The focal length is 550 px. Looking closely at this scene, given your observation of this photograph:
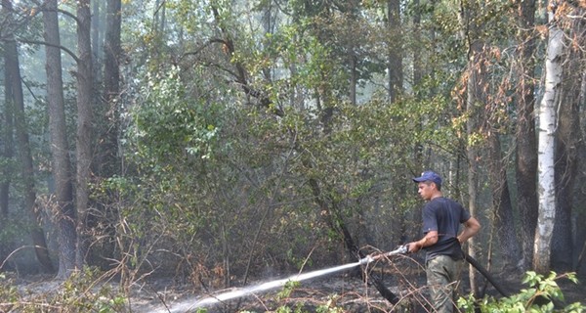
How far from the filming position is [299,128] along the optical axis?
864 cm

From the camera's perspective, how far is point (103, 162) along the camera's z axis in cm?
1558

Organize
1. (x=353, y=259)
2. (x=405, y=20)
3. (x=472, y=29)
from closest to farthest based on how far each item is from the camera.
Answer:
(x=472, y=29)
(x=353, y=259)
(x=405, y=20)

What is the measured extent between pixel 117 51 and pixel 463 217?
1347cm

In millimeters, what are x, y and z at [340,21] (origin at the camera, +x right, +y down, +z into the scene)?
(1132, -3232, 13117)

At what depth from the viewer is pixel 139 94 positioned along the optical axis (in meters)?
8.78

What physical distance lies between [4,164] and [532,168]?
621 inches

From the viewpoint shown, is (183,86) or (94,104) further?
(94,104)

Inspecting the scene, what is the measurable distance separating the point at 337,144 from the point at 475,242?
2709 millimetres

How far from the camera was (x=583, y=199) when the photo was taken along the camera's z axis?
16000 millimetres

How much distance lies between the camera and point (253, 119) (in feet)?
28.3

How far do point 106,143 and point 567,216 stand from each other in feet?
40.1

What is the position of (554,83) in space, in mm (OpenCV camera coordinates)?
(3204, -892, 6734)

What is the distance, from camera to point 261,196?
8.92 m

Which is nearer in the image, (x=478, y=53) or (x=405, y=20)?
(x=478, y=53)

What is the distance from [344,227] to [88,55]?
9885 millimetres

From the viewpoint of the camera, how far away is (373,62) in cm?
1612

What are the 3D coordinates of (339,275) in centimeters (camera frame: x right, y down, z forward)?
(106, 272, 1258)

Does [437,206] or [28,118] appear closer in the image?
[437,206]

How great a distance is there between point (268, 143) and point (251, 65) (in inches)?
52.7

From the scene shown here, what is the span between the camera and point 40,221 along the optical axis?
54.0 ft

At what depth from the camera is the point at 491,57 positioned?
750cm

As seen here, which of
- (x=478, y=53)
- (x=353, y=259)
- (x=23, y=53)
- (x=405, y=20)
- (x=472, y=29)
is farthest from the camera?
(x=23, y=53)
